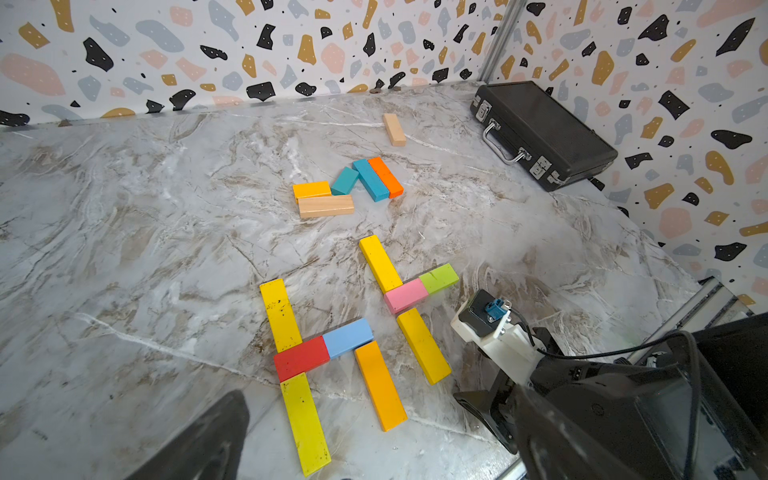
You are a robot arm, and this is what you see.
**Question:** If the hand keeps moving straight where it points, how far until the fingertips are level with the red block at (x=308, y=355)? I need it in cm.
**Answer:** Close to 17.1 centimetres.

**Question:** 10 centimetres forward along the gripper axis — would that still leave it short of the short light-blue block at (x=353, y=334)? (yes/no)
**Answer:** Yes.

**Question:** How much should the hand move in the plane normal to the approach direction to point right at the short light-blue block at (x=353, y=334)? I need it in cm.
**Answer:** You'd move 3.3 centimetres to the left and 15.7 centimetres down.

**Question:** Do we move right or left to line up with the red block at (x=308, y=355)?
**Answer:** The red block at (x=308, y=355)? left.

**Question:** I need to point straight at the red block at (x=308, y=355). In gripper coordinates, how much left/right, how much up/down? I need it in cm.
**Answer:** To line the gripper up with the red block at (x=308, y=355) in its own frame, it should move 8.4 centimetres to the left and 16.2 centimetres down.

